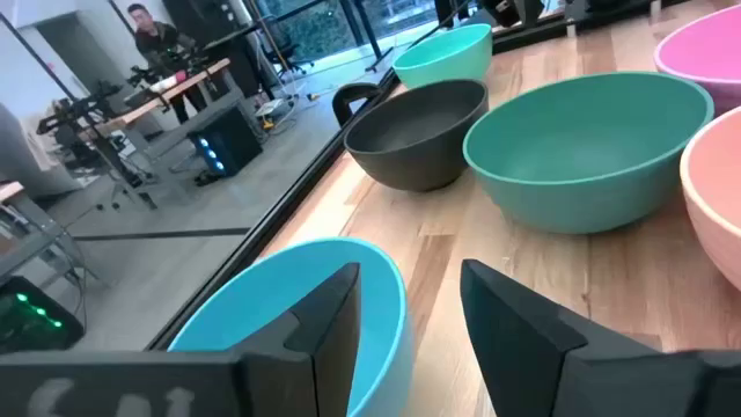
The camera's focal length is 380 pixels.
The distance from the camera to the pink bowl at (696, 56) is 12 inches.
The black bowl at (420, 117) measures 4 inches across.
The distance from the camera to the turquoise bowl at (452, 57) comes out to 20 inches.
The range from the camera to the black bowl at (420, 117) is 17 inches.
